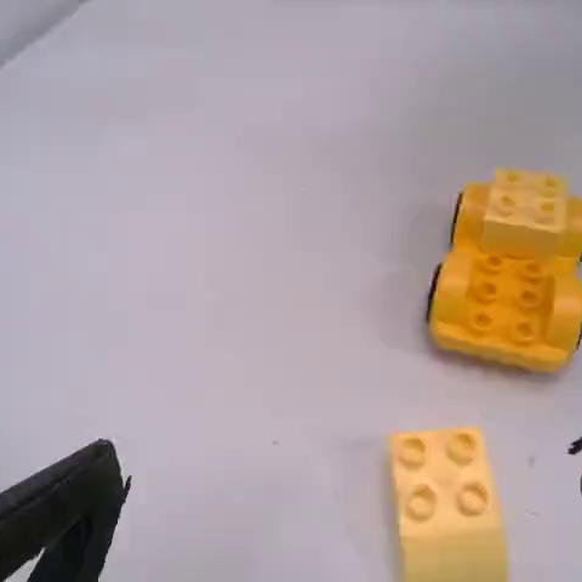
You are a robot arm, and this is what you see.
How far the fingers are from the pale yellow studded block at (450,518)?
(A) 3.1 cm
(B) 6.2 cm
(C) 12.3 cm
(D) 1.5 cm
Answer: (B)
